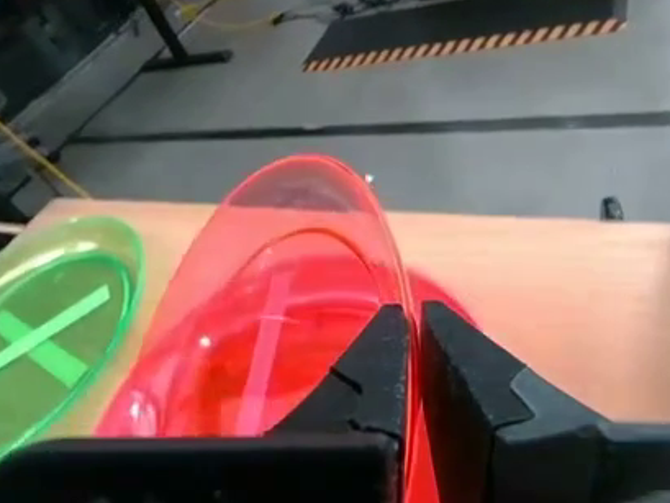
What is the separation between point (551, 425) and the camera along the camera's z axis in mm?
60

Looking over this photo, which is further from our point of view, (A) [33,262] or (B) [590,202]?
(B) [590,202]

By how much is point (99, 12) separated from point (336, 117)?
2470 millimetres

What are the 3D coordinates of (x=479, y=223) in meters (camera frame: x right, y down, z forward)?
(0.062, -0.012, 0.224)

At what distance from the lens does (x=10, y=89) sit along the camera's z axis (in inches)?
125.30

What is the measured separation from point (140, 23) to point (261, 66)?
170.8cm

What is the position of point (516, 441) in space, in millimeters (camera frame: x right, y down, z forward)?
(19, 20, 56)

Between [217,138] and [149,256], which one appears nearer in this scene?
[149,256]

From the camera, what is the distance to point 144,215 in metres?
0.331

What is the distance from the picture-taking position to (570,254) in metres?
0.196

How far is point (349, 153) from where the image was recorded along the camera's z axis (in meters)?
2.001

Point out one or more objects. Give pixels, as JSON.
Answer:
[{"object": "tilted pink plate", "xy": [279, 294]}]

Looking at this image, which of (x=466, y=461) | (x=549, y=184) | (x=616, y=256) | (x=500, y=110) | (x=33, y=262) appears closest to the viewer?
(x=466, y=461)

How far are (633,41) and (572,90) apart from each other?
1.045 feet

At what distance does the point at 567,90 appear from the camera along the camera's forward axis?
5.794 feet

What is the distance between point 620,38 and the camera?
72.52 inches

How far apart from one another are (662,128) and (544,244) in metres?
1.607

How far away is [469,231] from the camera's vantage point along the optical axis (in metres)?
0.222
